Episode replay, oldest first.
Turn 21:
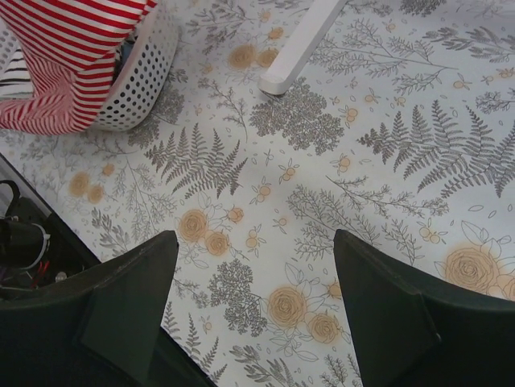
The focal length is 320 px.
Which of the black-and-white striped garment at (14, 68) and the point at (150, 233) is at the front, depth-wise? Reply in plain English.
Comparing how far the black-and-white striped garment at (14, 68) and the point at (150, 233) are from the camera, the nearer is the point at (150, 233).

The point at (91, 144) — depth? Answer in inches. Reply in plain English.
The distance between the lens and the point at (91, 144) is 19.3 in.

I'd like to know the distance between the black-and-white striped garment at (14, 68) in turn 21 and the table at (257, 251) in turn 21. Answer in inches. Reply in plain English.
The segment joining the black-and-white striped garment at (14, 68) in turn 21 and the table at (257, 251) in turn 21 has a length of 20.0 in.

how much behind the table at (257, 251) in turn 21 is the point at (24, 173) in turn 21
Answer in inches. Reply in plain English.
The depth gap between the table at (257, 251) in turn 21 and the farther point at (24, 173) in turn 21 is 6.9 in.

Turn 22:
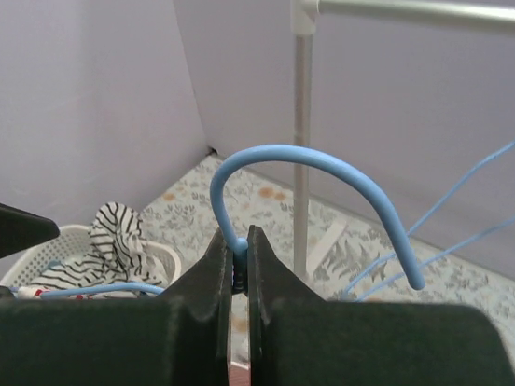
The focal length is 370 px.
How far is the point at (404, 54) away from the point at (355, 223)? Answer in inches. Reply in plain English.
A straight line from the point at (404, 54) to the point at (355, 223) would be 15.3 in long.

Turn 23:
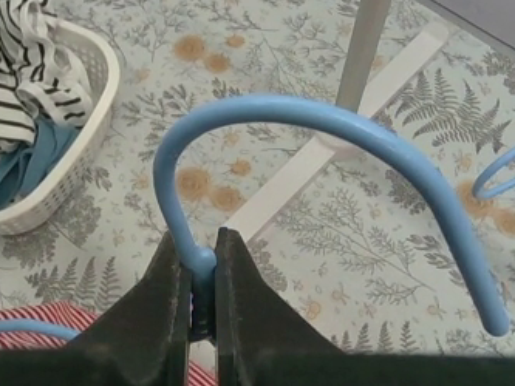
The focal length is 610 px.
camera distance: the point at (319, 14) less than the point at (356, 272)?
No

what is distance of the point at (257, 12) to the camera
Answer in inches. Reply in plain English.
The point at (257, 12) sits 29.3 in from the camera.

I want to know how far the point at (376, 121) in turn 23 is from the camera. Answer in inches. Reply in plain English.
In camera coordinates, the point at (376, 121) in turn 23 has a depth of 26.6 in.

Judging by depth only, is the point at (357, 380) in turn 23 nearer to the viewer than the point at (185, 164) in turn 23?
Yes

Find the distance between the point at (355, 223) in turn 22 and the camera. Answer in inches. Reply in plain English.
The distance between the camera and the point at (355, 223) in turn 22 comes out to 33.6 in.

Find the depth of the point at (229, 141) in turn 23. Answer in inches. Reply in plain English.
The distance from the camera to the point at (229, 141) in turn 23 is 26.1 in.

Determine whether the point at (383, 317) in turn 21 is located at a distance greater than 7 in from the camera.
No

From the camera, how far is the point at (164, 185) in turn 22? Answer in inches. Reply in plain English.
Relative to the camera, the point at (164, 185) in turn 22 sits at a depth of 41.1 in.

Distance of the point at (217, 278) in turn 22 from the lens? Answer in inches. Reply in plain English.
The point at (217, 278) in turn 22 has a depth from the camera of 3.6 in.

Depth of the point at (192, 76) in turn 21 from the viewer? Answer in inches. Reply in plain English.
The camera sees the point at (192, 76) in turn 21 at a depth of 17.9 in.

